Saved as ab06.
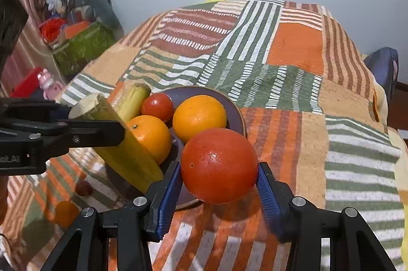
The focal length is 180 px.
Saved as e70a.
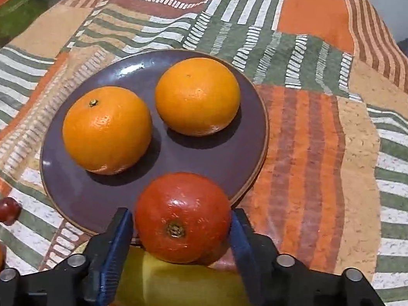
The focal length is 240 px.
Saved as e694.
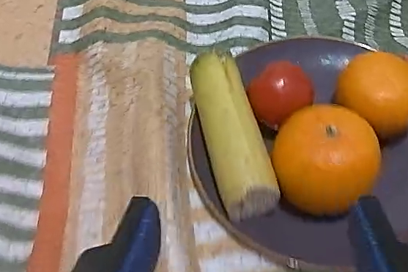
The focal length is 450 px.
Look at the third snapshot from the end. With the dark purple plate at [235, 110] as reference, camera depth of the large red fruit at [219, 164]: closer.
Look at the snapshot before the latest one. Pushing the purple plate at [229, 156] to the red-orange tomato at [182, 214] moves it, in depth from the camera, closer
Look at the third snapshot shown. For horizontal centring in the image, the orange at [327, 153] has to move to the left.
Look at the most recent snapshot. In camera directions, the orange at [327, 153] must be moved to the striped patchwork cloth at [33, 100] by 20.5 centimeters to the left, 2.8 centimeters up and 5.7 centimeters forward.
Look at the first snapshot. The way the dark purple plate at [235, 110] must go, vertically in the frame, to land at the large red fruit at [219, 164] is down.
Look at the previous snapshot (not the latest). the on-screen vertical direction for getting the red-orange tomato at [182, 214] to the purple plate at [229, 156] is up
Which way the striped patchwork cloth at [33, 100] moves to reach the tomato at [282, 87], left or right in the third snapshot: right.
